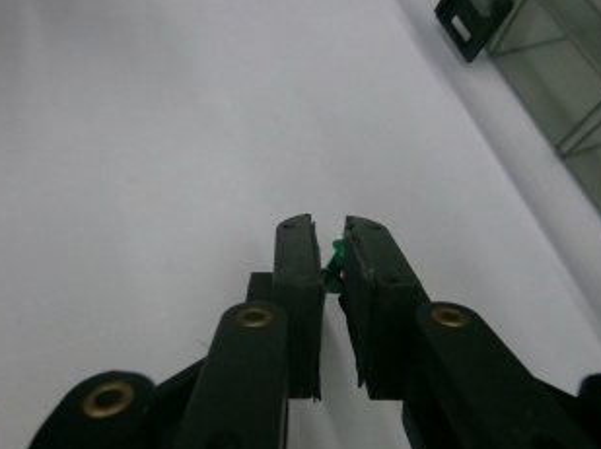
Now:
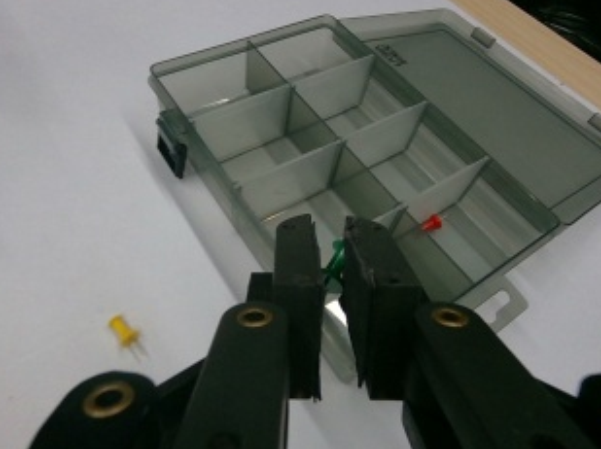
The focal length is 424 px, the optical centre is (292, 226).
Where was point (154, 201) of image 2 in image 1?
[426, 90]
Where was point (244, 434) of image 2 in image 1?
on the gripper
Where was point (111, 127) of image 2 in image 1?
out of view
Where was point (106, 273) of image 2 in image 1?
[361, 183]
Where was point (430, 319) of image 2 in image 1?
on the gripper
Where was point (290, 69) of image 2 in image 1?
out of view
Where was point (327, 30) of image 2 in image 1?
out of view
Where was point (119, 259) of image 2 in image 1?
[380, 166]
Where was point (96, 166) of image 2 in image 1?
[340, 28]
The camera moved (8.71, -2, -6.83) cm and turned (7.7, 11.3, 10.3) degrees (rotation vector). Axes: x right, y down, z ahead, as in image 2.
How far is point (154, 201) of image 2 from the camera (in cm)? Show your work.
Match in image 1: (426, 90)
Lens distortion: small
Without the rotation = (426, 90) rotated by (-7.7, -11.3, -10.3) degrees = (316, 141)
Parallax in x = 316 - 154 = 162 px
Pixels from centre = 316 - 292 = 24 px
Depth = (focal length · move right - pixels from centre · move ahead) / parallax = (424 · 8.71 - 24 · (-6.83)) / 162 = (3693.04 - (-163.92)) / 162 = 3856.96 / 162 = 23.8 cm
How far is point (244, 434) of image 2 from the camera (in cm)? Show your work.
Match in image 1: it moves with the camera, so can't triangulate
Depth ≈ 4.8 cm
